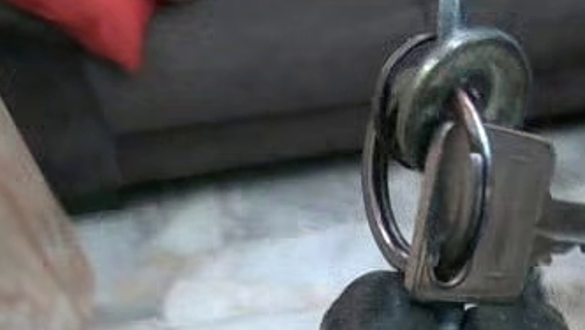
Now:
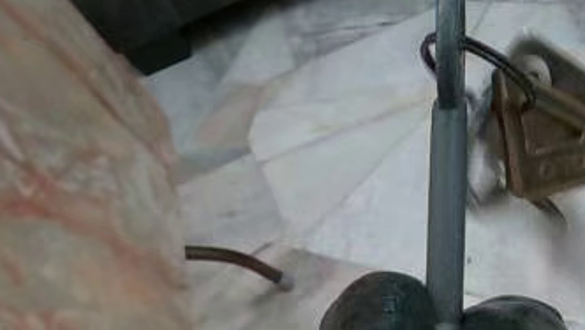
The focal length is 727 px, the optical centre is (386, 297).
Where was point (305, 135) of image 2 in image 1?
[220, 311]
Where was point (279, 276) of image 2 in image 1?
out of view
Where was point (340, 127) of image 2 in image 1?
[256, 311]
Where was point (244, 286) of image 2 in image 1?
out of view
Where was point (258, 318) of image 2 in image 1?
out of view
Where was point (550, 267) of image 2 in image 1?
out of view
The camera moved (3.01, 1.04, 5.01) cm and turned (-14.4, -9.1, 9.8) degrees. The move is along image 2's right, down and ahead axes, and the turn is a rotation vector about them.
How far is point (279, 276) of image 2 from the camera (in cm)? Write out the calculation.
Same point in image 1: out of view, so can't triangulate
Estimated depth ≈ 108.5 cm
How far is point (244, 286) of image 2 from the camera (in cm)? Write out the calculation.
Same point in image 1: out of view, so can't triangulate
Estimated depth ≈ 114.1 cm
